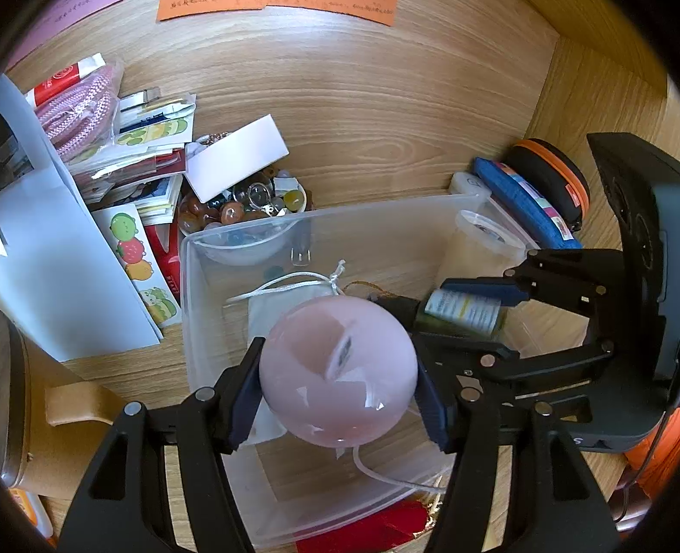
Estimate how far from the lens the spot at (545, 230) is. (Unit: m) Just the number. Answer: 0.256
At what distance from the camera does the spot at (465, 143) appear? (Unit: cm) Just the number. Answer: 31.2
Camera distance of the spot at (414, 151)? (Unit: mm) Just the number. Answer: 295
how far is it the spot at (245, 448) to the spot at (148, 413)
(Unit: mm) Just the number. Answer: 92
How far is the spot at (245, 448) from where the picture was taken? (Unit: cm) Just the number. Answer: 13.0
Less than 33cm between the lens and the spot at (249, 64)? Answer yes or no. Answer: yes
